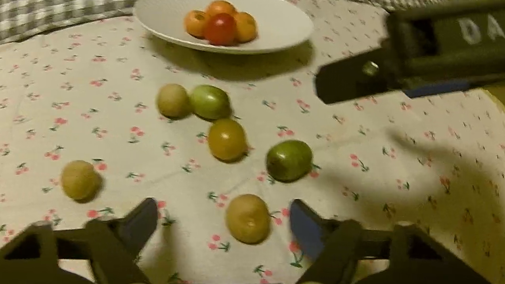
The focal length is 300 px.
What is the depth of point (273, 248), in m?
0.164
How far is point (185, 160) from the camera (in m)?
0.208
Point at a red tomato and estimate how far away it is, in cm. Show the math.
Location: (220, 31)
Edges: (204, 29), (236, 29)
Apparent size = 236 - 204 = 32 px
True size: about 3.5 cm
Distance = focal length * true size / apparent size = 300 * 3.5 / 32 = 32.8 cm
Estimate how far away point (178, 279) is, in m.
0.148
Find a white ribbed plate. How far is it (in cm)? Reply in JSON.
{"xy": [284, 26], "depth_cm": 34.8}
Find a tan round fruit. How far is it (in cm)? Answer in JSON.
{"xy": [246, 212], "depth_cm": 16.0}
